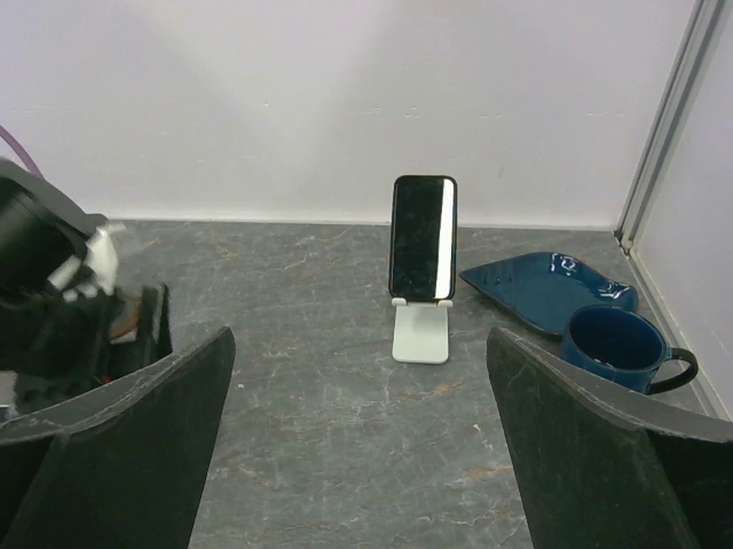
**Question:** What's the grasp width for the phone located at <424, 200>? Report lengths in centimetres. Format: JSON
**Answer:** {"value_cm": 7.2}

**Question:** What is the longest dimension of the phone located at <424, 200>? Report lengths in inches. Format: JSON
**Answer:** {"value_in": 5.8}

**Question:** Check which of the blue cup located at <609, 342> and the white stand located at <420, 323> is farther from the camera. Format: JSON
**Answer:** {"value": "white stand"}

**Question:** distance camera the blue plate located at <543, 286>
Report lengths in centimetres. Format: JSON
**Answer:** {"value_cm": 59.1}

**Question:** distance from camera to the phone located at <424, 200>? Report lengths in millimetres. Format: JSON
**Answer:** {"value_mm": 522}

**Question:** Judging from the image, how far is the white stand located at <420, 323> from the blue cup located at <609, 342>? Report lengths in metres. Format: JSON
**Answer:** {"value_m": 0.212}

